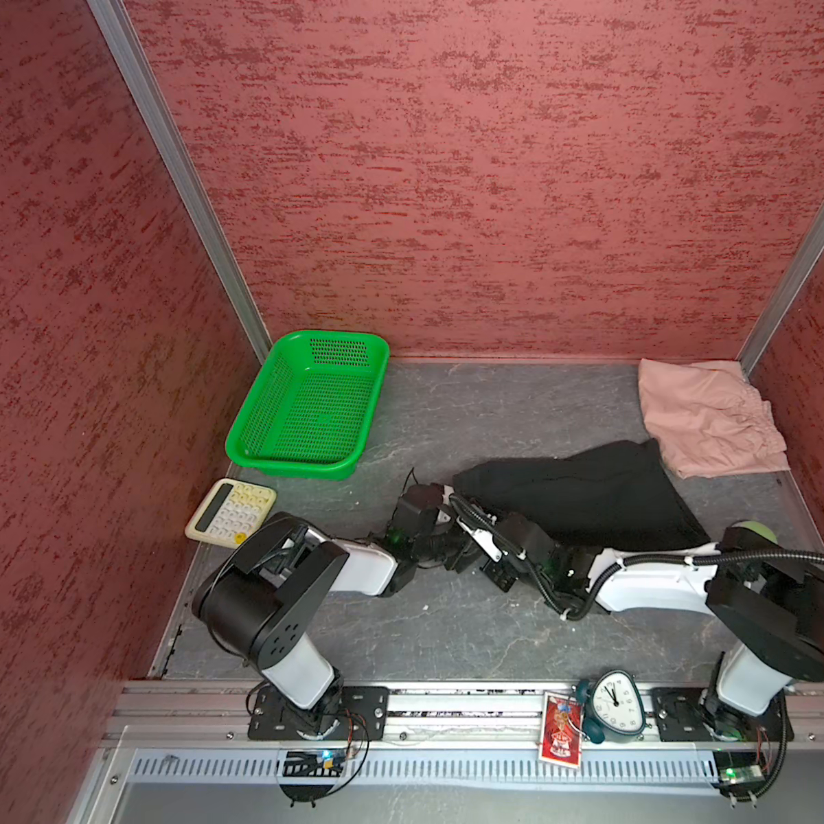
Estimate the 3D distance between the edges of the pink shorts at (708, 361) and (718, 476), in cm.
29.5
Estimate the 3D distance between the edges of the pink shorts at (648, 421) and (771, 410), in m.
0.271
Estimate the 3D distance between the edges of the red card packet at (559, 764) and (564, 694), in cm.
8.6
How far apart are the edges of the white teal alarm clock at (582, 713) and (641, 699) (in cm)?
9.2
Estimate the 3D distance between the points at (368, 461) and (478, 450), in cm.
23.4
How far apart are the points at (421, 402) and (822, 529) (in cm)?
88.4
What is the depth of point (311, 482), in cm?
102.7
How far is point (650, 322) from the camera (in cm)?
117.5
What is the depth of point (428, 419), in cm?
112.2
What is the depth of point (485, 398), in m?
1.167
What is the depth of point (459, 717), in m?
0.767
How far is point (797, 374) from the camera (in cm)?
108.4
